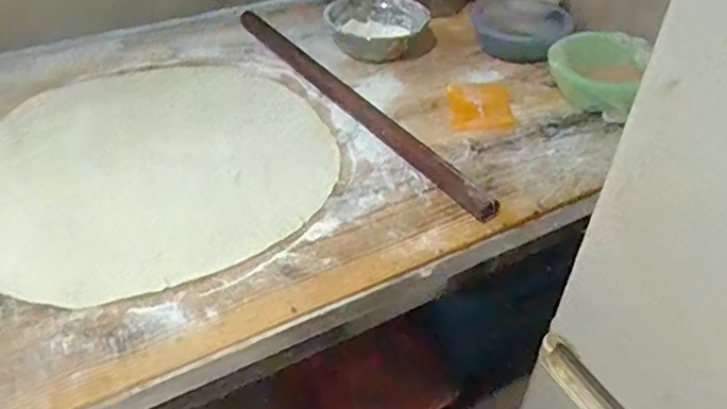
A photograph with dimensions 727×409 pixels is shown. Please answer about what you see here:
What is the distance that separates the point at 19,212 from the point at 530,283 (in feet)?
3.193

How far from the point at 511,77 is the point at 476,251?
452 millimetres

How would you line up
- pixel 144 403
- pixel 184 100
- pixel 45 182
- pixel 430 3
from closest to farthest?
pixel 144 403 < pixel 45 182 < pixel 184 100 < pixel 430 3

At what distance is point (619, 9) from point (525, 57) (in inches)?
10.24

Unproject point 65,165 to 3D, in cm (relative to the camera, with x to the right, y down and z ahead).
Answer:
(-48.1, -6.4, 100.3)

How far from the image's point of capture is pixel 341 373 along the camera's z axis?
128.0cm

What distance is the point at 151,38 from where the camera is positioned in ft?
4.045

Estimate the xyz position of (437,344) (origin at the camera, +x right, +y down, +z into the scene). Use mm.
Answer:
(158, 299, 1325)

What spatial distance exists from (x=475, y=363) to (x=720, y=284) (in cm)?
77.9

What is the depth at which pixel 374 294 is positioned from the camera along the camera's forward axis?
2.518ft

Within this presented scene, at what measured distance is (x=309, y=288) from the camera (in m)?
0.760

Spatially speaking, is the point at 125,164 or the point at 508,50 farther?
the point at 508,50

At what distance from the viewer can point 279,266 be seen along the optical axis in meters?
0.782

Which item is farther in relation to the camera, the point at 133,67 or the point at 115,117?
the point at 133,67

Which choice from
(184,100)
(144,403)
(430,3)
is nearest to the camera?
(144,403)

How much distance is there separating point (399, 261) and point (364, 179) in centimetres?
16.2

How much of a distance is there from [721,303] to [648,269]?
7.4cm

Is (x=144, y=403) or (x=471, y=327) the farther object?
(x=471, y=327)

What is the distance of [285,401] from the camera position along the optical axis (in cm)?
125.4

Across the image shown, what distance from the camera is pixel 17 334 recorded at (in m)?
0.692

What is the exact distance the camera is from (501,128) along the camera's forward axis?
1026 mm

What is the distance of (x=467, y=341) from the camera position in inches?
52.42

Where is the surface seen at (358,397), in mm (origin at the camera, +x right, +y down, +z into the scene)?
(-10, 400, 1286)
